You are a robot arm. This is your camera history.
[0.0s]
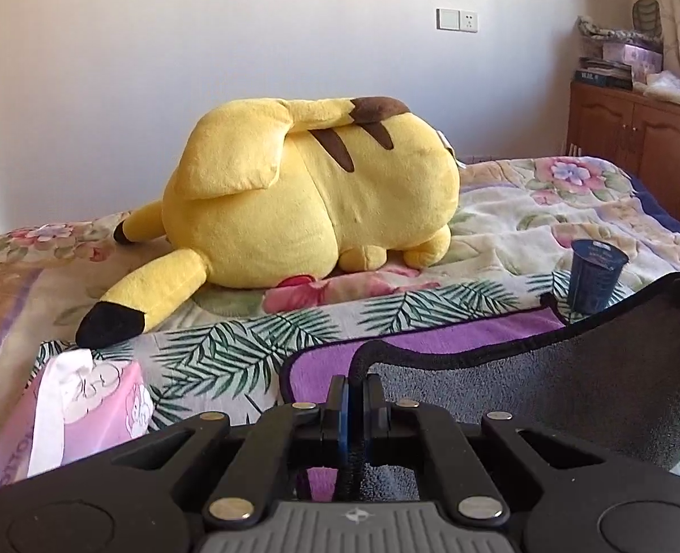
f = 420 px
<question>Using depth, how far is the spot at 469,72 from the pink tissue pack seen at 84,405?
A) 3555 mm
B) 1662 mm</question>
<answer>B</answer>
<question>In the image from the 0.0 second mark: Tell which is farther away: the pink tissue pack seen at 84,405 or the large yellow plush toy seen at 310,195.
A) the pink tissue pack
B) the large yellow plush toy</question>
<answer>B</answer>
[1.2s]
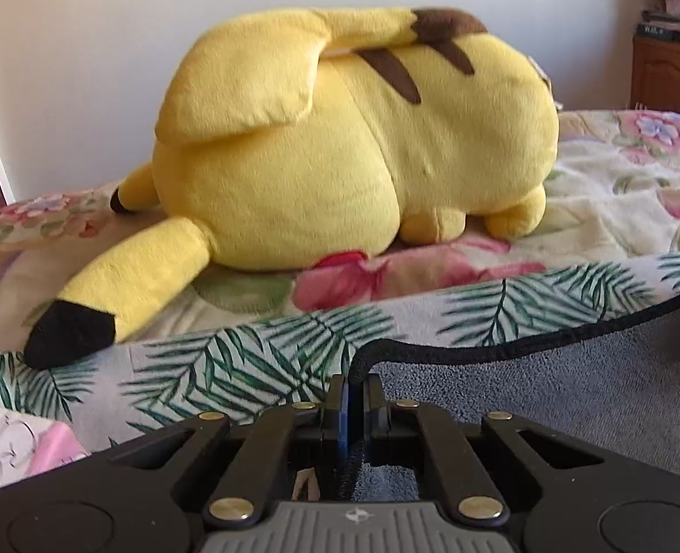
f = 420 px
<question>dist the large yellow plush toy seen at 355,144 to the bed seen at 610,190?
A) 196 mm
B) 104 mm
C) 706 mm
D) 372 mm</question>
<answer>D</answer>
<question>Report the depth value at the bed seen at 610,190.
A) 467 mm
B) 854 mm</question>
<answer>A</answer>
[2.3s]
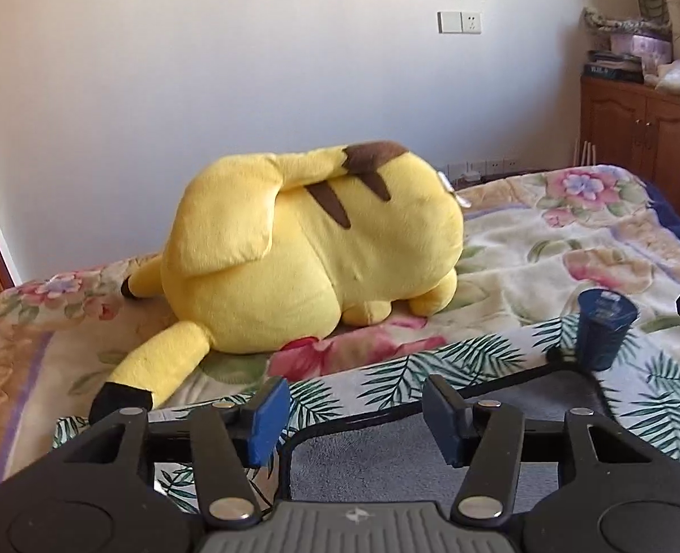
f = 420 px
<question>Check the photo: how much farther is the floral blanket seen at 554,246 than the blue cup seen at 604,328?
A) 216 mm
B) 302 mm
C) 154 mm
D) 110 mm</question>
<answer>B</answer>
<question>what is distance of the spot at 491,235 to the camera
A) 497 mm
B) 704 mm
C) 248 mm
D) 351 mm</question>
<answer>B</answer>
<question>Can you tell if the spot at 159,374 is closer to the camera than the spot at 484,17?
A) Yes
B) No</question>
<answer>A</answer>
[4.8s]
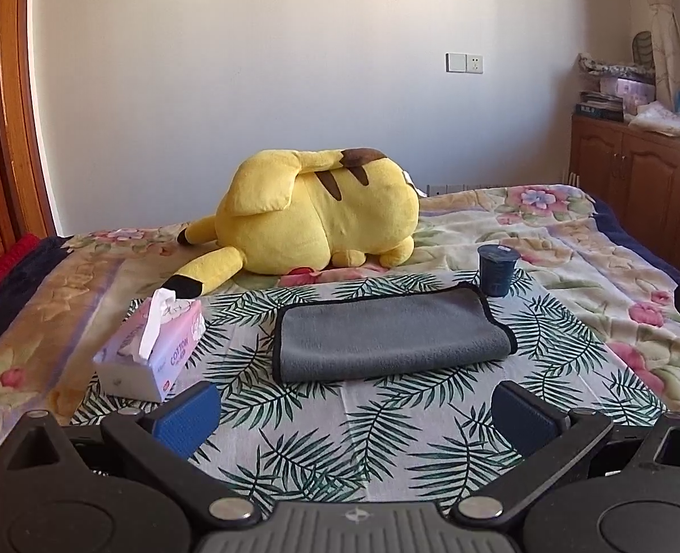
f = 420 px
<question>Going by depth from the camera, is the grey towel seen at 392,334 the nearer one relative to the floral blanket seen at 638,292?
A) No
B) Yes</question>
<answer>B</answer>
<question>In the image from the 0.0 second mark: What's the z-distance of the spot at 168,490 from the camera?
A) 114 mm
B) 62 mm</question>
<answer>B</answer>
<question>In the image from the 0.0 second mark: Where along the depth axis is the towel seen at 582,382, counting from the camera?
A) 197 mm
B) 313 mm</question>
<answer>A</answer>
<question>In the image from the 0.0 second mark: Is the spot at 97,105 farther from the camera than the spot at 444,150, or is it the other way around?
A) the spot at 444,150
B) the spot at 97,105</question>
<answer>B</answer>
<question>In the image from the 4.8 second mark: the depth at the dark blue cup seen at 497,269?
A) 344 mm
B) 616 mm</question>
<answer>B</answer>
